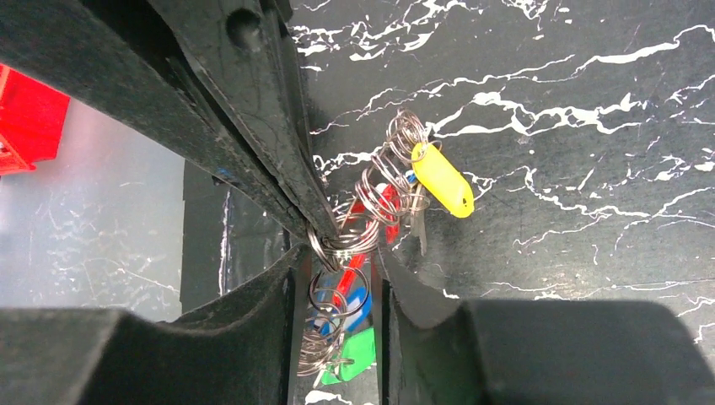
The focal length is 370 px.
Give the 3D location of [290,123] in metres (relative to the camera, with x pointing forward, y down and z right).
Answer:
(0.101, -0.023, -0.019)

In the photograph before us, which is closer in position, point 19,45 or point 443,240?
point 19,45

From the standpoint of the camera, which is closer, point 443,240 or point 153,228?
point 443,240

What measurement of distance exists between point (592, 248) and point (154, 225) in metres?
0.411

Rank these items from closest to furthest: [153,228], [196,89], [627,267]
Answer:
[196,89] < [627,267] < [153,228]

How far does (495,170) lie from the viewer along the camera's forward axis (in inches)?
10.95

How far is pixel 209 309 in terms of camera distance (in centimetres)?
8.0

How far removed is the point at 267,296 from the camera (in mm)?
87

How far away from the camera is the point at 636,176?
9.56 inches

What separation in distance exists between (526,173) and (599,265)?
0.078 m

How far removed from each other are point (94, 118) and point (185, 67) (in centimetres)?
53.0

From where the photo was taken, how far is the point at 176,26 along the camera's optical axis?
0.073 meters

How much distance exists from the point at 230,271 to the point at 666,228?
0.341 meters

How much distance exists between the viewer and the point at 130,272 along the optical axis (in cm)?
39.6

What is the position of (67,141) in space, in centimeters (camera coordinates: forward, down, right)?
(50.8, -9.1, -40.9)

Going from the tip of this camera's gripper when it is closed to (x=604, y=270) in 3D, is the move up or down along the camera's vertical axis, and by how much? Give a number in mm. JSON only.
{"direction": "down", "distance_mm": 24}

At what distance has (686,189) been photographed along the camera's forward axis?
231 millimetres

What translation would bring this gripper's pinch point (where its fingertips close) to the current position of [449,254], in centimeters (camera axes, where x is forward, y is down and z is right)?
(12.6, 1.9, 7.7)

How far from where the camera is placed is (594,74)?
268mm

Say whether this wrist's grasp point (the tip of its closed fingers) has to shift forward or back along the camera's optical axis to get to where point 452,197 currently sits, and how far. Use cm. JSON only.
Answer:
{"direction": "forward", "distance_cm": 3.5}

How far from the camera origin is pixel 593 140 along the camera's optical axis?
0.258m

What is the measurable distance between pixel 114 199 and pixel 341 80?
1.023ft

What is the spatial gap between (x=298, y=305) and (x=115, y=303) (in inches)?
15.22

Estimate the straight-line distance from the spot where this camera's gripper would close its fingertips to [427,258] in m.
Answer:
0.147

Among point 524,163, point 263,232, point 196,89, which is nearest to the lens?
point 196,89

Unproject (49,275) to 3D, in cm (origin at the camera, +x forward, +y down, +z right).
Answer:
(45.0, 8.6, -38.4)

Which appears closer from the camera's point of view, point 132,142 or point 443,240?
point 443,240
